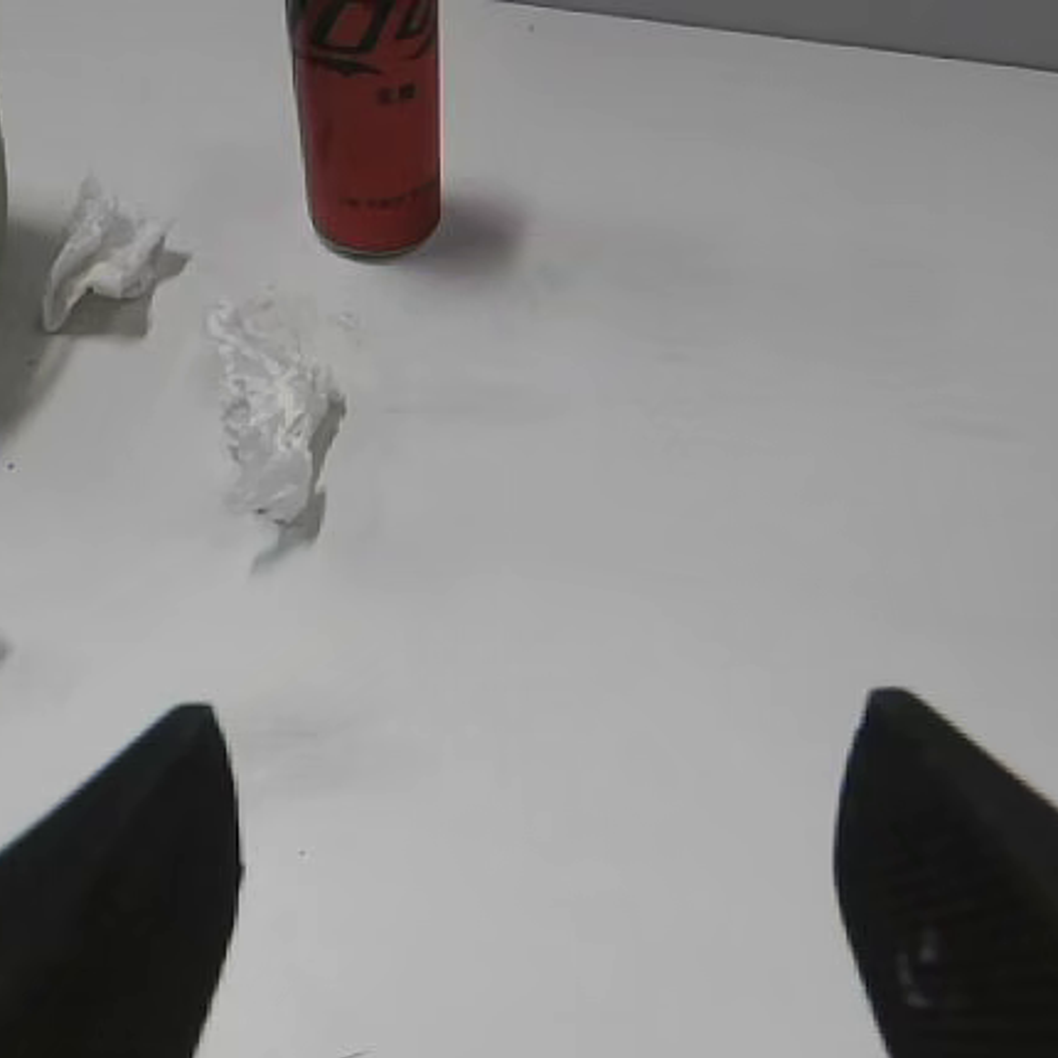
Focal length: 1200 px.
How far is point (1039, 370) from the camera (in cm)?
46.4
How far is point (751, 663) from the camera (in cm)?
37.3
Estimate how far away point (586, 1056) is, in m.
0.297
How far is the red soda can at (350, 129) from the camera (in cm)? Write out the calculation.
Real size: about 5.2 cm
Edges: (301, 131), (442, 127)
Size in pixels = sqrt((442 - 301)^2 + (131 - 127)^2) = 141 px
Distance from the camera = focal length * real size / size in pixels = 1200 * 5.2 / 141 = 44.3 cm
